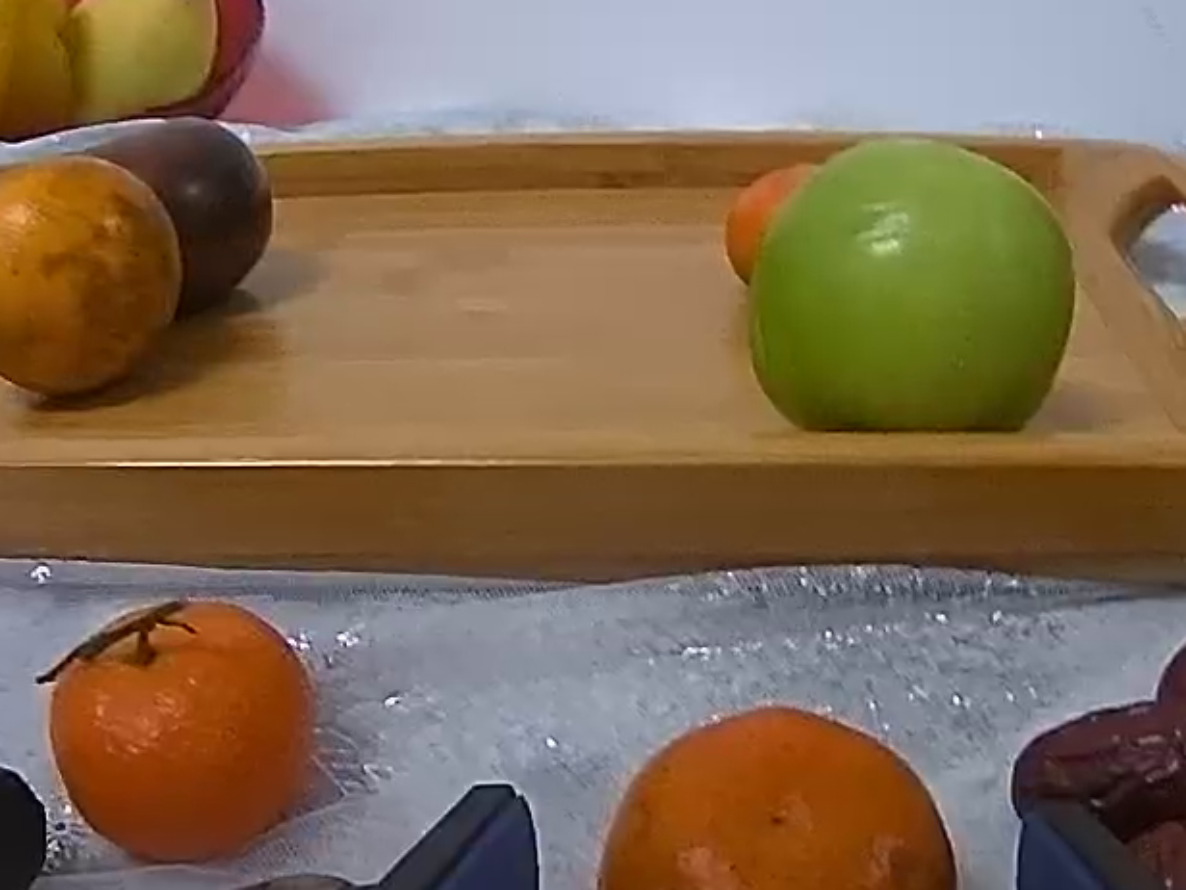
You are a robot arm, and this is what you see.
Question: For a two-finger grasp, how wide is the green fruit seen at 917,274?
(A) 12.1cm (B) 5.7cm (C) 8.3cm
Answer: B

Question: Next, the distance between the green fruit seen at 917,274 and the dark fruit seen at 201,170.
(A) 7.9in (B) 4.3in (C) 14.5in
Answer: A

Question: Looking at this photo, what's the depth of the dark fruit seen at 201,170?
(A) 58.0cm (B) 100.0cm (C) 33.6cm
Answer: C

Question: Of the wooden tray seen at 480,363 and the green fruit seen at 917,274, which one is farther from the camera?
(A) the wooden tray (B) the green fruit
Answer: A

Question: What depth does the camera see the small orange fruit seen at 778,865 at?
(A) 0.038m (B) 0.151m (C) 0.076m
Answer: B

